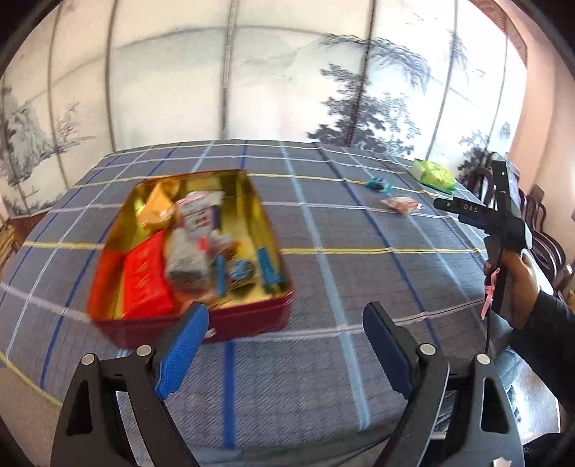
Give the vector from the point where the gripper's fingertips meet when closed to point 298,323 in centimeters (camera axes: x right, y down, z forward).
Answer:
(1.2, 4.0, 6.9)

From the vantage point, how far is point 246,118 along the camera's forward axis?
722mm

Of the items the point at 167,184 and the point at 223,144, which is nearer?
the point at 167,184

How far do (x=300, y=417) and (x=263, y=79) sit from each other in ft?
2.88

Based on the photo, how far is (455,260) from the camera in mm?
297

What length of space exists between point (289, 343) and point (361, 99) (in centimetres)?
88.6

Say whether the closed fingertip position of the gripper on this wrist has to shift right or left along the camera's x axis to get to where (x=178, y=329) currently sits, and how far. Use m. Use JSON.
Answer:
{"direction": "left", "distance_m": 0.044}

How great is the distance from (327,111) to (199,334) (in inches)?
34.09

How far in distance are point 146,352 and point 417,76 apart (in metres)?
1.15

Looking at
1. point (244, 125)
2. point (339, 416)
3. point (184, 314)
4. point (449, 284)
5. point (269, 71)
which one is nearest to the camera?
point (184, 314)

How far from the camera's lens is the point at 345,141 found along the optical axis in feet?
2.69

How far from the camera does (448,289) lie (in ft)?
0.81

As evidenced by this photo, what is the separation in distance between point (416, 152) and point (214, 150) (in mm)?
959

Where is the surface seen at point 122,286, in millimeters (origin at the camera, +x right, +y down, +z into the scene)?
(-184, 48, 194)

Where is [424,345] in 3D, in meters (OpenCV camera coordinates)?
(0.053, 0.039, 0.067)

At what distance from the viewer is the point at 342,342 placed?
0.614 feet

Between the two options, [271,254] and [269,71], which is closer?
[271,254]

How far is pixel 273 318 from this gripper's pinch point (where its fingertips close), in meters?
0.05

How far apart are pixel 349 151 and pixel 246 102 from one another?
0.41 meters

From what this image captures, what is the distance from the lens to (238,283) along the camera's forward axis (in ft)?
0.69

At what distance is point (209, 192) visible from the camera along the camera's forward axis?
0.33 metres

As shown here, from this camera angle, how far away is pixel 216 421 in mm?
120

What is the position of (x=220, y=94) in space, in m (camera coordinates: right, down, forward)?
(-0.237, -0.543, 0.642)

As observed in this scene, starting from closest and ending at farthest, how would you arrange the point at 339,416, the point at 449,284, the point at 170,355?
the point at 170,355, the point at 339,416, the point at 449,284

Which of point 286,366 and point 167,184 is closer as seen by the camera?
point 286,366

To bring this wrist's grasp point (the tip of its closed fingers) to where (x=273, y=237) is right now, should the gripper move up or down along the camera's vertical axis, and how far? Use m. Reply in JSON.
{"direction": "up", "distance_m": 0.041}

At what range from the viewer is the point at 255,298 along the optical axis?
0.21m
